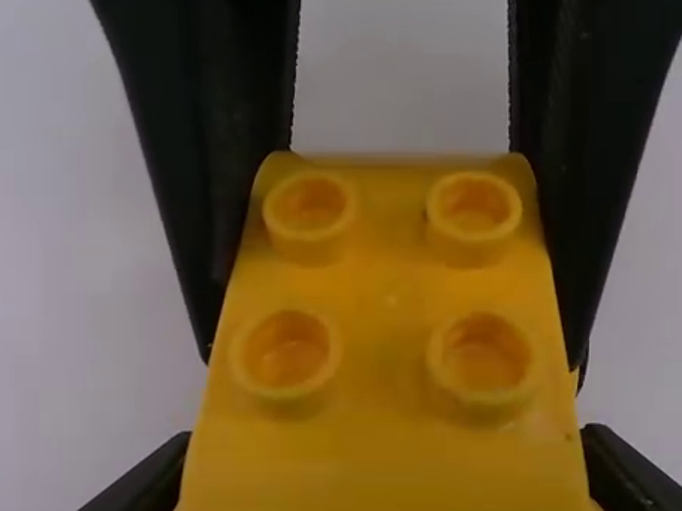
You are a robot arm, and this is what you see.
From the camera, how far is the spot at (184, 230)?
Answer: approx. 7.2 cm
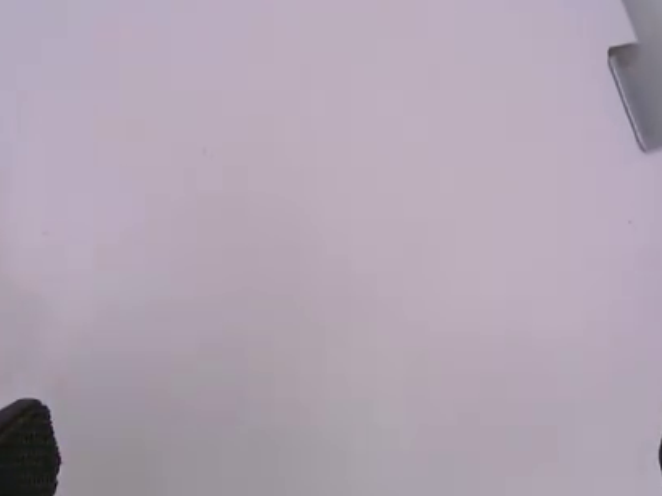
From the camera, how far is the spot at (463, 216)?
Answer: approx. 30.1 cm
